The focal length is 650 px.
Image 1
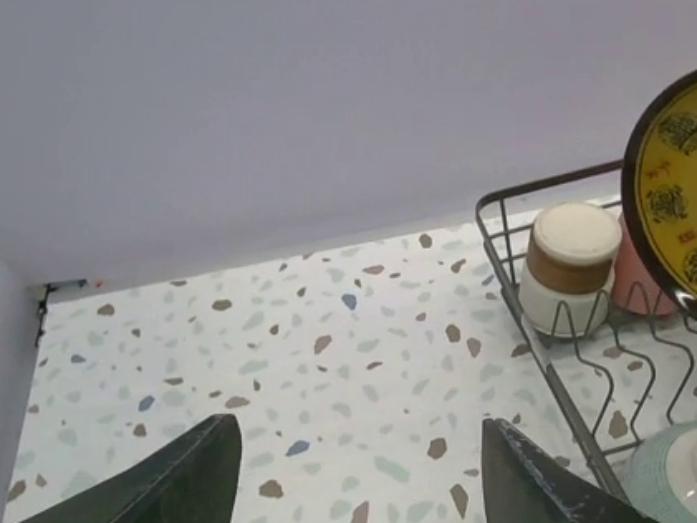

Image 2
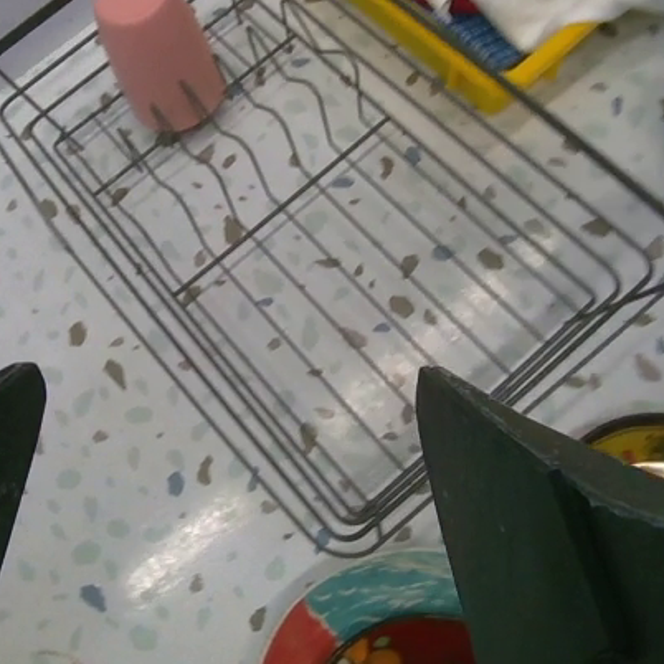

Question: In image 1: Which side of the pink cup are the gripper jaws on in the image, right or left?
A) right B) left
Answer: B

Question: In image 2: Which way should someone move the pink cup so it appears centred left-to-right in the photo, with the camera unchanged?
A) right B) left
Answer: A

